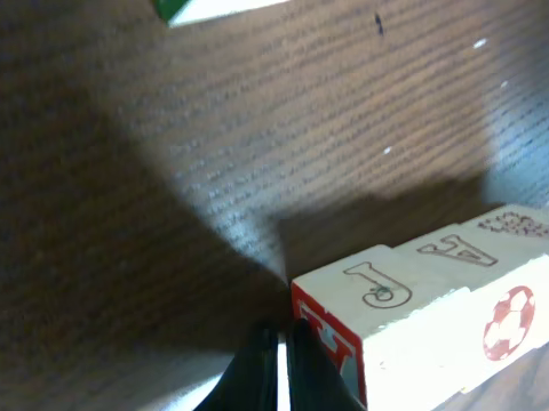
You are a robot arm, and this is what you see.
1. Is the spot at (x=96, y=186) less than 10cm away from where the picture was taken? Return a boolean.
True
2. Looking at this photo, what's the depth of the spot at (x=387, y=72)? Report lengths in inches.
4in
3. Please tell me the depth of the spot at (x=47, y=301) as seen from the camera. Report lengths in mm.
72mm
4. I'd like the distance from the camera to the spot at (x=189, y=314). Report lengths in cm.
9cm
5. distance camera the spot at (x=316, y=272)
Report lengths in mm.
96mm
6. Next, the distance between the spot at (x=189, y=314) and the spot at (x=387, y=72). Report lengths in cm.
8cm
